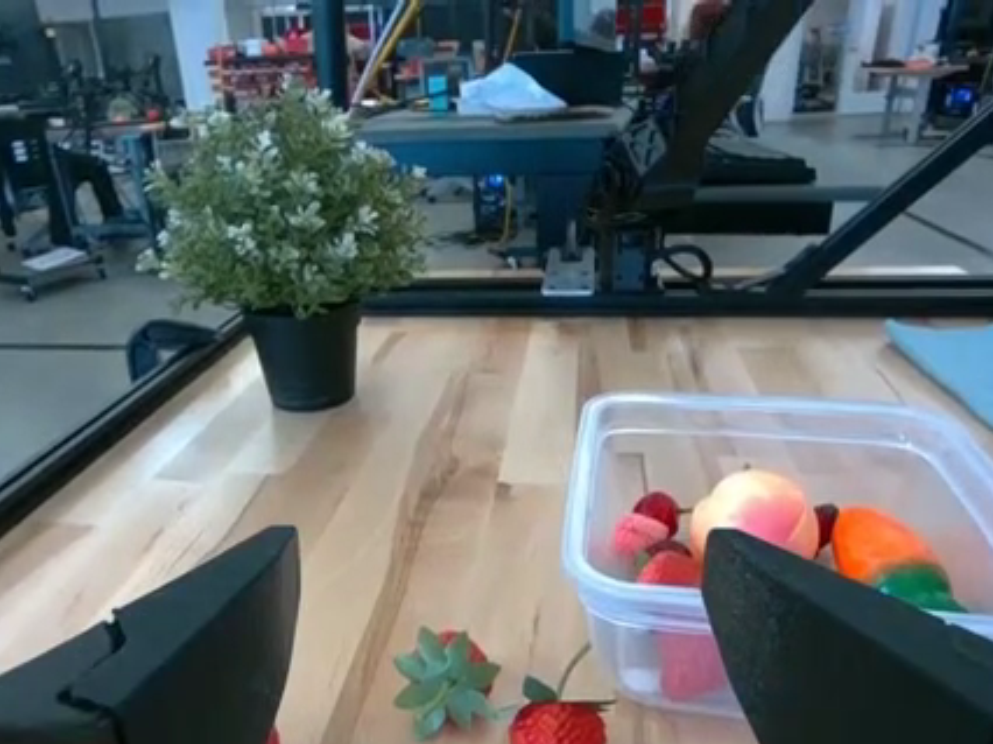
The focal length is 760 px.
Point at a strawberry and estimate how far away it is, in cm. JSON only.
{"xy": [446, 668], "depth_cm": 30.0}
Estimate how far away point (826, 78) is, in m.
4.133
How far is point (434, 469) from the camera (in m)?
0.462
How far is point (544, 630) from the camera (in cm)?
33.7
